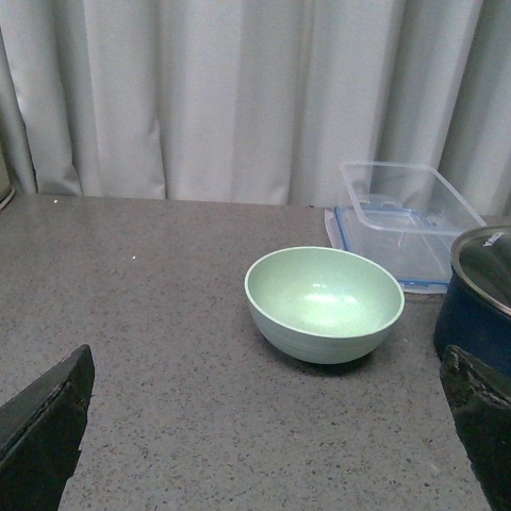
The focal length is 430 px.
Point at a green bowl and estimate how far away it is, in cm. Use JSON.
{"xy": [326, 306], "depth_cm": 42.2}
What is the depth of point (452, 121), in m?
0.623
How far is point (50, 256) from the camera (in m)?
0.538
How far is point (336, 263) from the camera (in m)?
0.424
